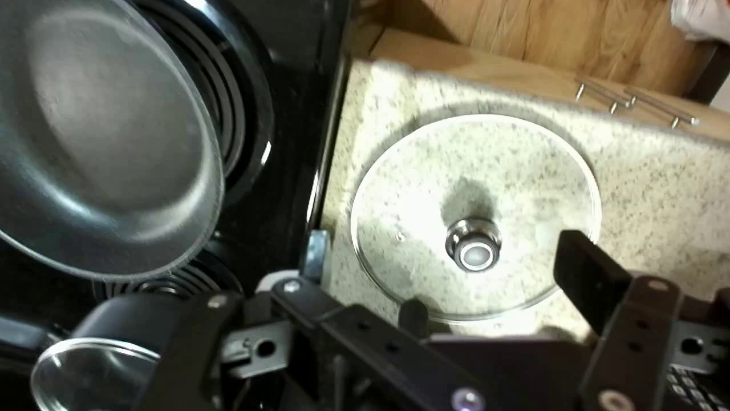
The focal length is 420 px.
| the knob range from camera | 42.4 cm. |
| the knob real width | 5.4 cm. |
